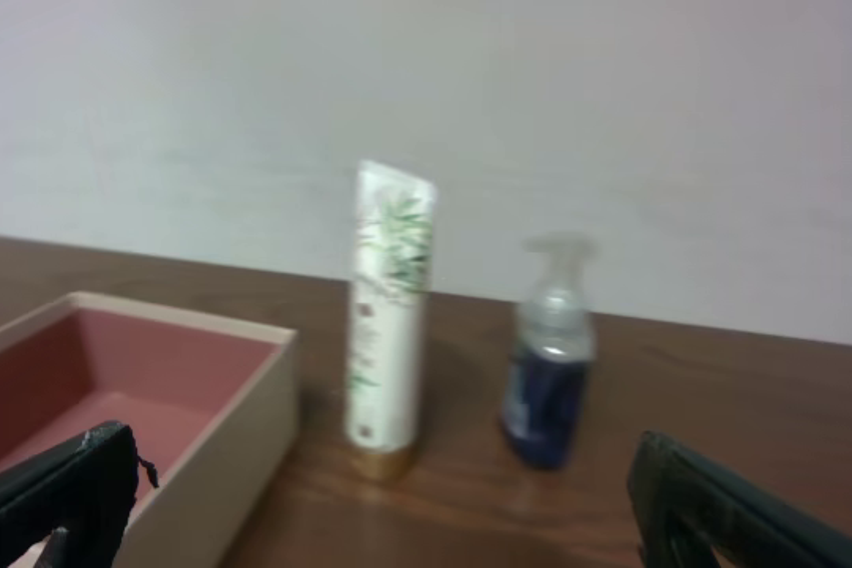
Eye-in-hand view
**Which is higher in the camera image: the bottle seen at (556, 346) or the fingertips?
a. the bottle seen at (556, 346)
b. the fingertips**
a

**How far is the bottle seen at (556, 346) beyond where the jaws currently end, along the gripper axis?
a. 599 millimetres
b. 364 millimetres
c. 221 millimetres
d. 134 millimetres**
c

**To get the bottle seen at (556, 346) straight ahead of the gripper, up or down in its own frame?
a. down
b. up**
a

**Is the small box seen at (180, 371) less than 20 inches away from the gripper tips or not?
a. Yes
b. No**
a

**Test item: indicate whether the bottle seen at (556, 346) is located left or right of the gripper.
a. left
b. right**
b

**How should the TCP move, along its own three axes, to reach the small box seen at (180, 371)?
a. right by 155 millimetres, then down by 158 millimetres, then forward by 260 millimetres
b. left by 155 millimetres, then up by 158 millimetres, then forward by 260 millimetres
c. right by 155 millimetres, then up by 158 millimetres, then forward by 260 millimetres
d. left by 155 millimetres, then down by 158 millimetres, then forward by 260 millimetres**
d

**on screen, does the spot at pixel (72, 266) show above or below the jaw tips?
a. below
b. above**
b

